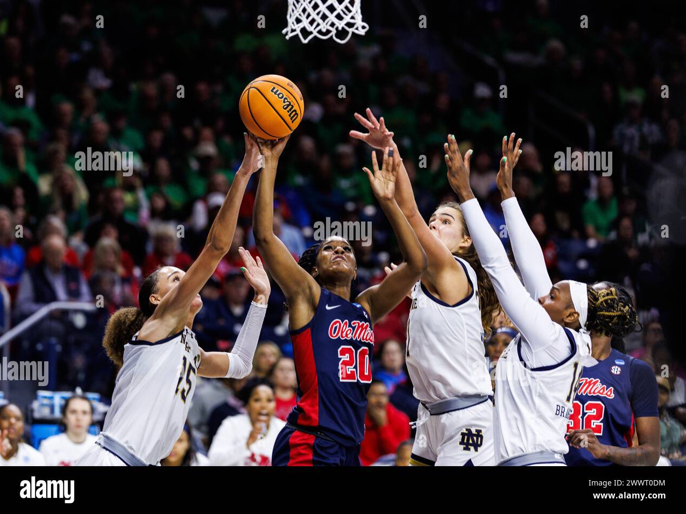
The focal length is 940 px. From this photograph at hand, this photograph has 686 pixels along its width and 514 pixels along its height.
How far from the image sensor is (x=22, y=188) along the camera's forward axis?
909 cm

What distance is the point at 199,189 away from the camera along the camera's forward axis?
10.1 meters

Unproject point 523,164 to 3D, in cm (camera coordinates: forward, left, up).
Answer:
(1076, -207, 106)

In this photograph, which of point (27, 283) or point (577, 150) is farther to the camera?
point (577, 150)

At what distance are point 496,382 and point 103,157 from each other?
20.1 feet

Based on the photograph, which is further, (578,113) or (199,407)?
(578,113)

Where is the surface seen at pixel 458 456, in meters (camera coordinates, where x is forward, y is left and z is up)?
(4.85, -0.59, -1.03)

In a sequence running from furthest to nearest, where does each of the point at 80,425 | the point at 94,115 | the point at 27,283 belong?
1. the point at 94,115
2. the point at 27,283
3. the point at 80,425

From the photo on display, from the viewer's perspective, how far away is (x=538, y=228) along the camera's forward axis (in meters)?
9.52

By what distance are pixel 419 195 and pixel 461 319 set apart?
529cm

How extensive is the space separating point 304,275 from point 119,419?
1.17 metres

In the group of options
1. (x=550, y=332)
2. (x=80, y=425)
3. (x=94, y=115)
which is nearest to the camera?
(x=550, y=332)

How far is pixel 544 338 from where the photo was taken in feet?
14.3

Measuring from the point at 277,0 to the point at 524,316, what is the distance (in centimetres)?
822

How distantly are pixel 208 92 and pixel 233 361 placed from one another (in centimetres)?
613

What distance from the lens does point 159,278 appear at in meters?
4.97

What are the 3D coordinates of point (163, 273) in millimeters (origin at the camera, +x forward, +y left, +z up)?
(5000, 953, -90)

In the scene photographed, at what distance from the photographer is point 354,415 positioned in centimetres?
477

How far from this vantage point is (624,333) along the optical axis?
4.87 m

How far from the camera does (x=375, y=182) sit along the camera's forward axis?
15.3ft

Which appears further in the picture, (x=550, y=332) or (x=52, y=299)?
(x=52, y=299)

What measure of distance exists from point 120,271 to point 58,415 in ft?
5.61

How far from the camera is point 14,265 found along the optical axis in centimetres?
862
